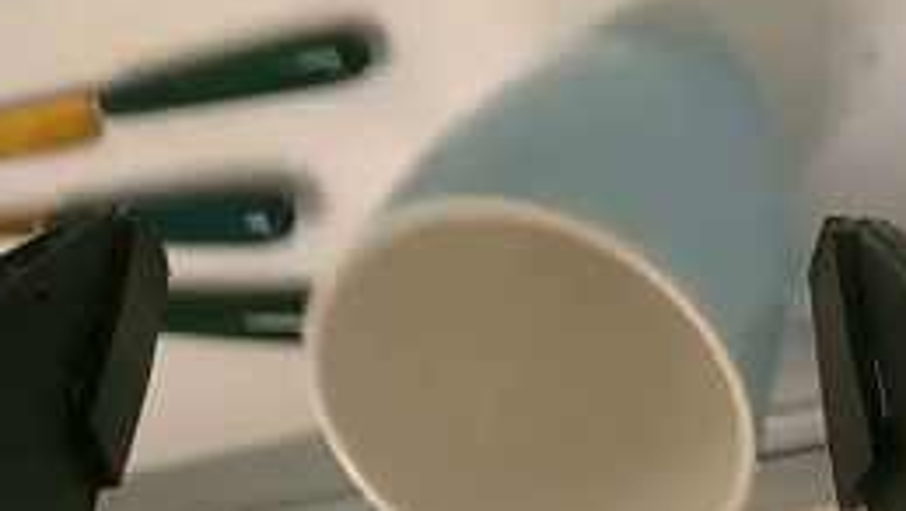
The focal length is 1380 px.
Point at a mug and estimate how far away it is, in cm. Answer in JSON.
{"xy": [557, 334], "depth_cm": 27.8}
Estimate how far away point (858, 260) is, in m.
0.141
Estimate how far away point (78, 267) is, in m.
0.133
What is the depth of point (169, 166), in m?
0.375
